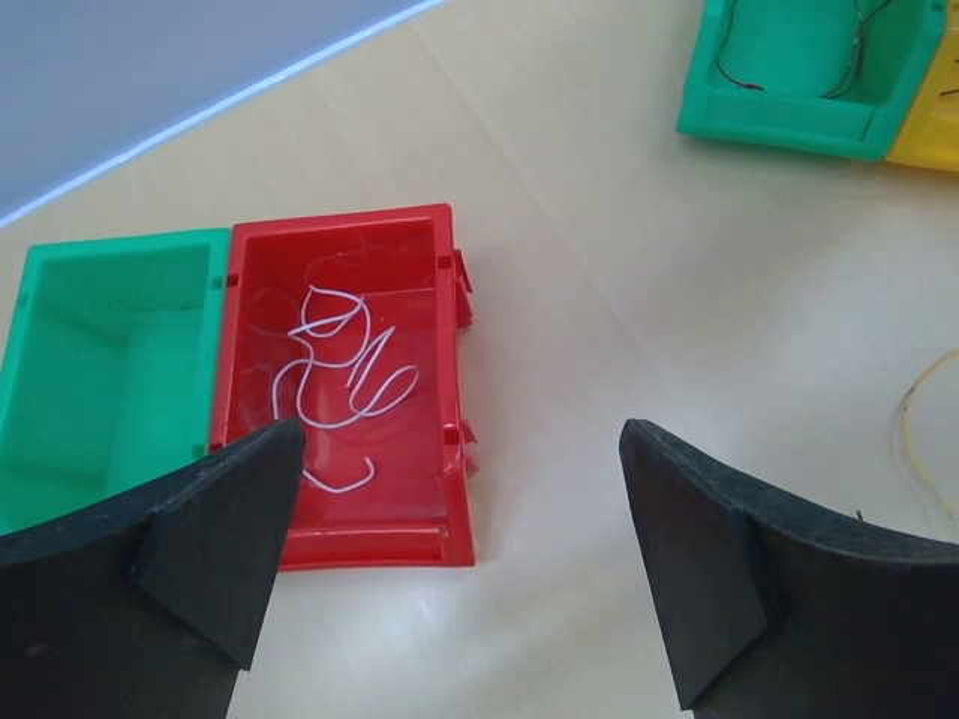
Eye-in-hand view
(1) left or right to line up w/ the yellow bin at (x=926, y=143)?
Solution: right
(2) left or right to line up w/ the red plastic bin at (x=394, y=258)?
Solution: left
(3) How far does the hand have to reach forward to get level with the yellow bin at (x=926, y=143)? [cm] A rough figure will do. Write numbers in words.
Solution: twenty-two centimetres
(4) In the approach direction, what's the distance between the fingertips and the red plastic bin at (x=394, y=258)? [cm] A rough figure will do. Write numbers in words.
Solution: seventeen centimetres
